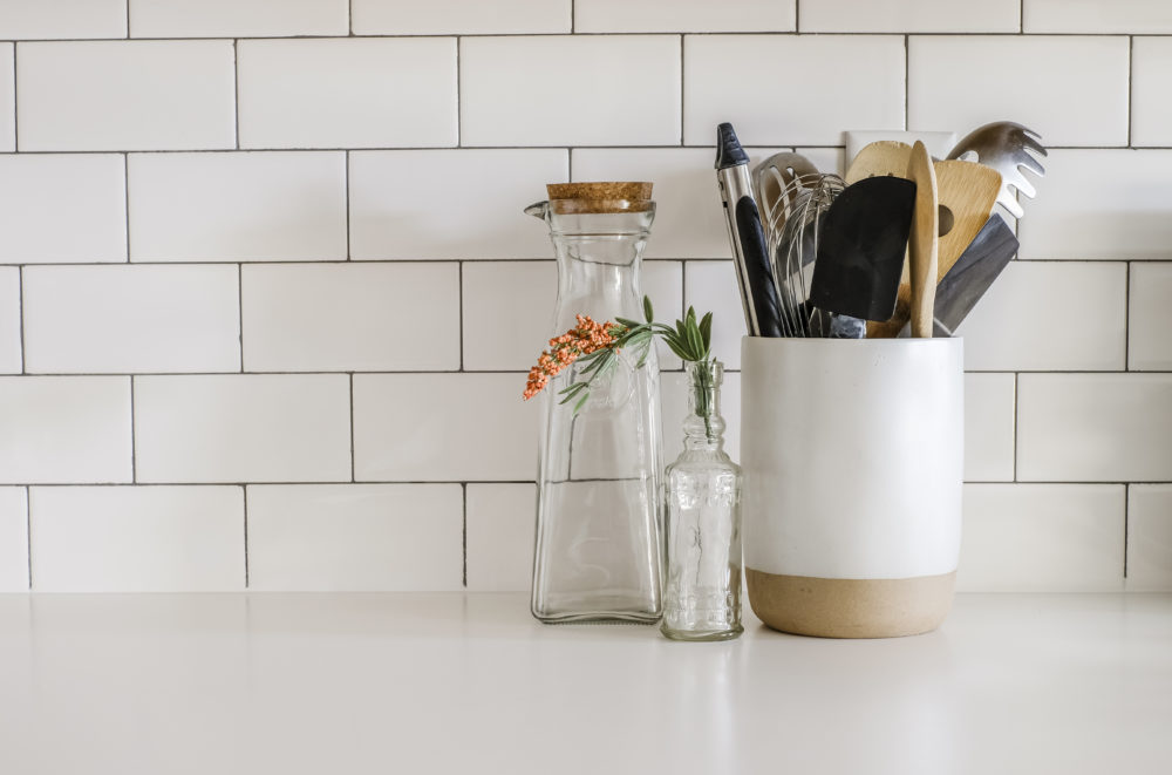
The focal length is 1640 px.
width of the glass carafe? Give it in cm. 7.5 centimeters.
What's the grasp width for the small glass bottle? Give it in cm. 4.6 centimeters.
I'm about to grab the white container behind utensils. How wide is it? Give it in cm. 13.2 centimeters.
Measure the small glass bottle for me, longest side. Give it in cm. 17.4 centimeters.
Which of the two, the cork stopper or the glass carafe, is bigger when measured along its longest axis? The glass carafe.
